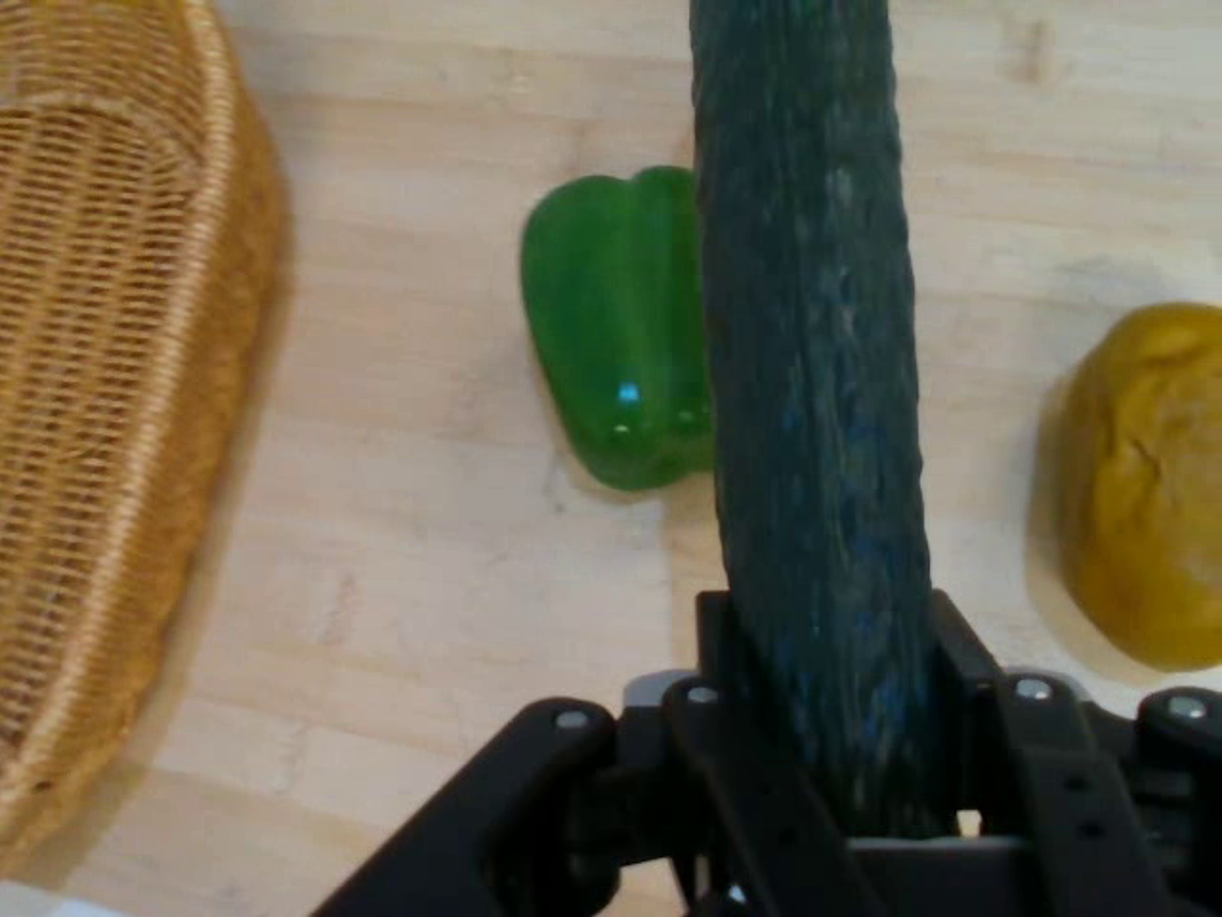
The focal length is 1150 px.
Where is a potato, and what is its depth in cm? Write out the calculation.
Location: (1148, 490)
Edges: (1139, 312), (1139, 658)
Size in pixels = 658 - 312 = 346 px
Actual size ≈ 8.7 cm
Distance = focal length · actual size / size in pixels = 1150 · 8.7 / 346 = 28.9 cm
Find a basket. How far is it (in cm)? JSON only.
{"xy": [115, 383], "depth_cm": 40.0}
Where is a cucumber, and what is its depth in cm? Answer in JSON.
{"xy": [812, 383], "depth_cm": 14.9}
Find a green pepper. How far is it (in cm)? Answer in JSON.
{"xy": [611, 356], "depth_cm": 30.2}
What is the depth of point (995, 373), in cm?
33.7
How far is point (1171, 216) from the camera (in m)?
0.339
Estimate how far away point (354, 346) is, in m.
0.387
